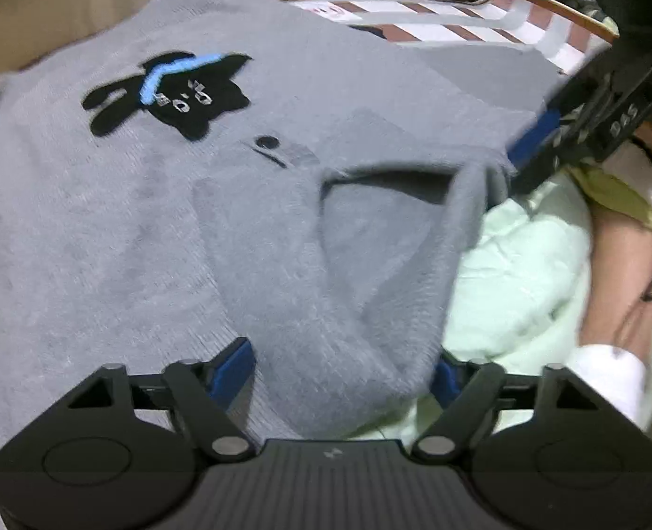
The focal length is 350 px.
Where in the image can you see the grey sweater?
(138,235)

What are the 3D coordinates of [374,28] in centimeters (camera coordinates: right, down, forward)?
(8.5, -42.9, 52.8)

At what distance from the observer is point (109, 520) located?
0.118 ft

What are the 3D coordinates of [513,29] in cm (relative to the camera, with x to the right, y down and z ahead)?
(50.8, -64.5, 69.6)

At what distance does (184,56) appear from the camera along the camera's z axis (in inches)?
13.35

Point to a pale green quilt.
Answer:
[515,272]

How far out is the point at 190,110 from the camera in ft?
0.943

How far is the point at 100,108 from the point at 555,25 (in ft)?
3.332

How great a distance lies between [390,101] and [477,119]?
0.101 m

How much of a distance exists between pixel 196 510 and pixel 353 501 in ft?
0.084

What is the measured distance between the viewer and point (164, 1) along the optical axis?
434 mm

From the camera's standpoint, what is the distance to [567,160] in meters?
0.180

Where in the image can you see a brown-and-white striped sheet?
(468, 22)

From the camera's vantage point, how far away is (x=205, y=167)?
258mm

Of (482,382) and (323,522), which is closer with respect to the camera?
(323,522)

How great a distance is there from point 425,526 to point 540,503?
2.0 cm

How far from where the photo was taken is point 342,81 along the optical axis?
34.6 cm

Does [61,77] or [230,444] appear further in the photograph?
[61,77]

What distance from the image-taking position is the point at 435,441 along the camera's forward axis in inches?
2.44

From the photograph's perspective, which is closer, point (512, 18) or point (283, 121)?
point (283, 121)
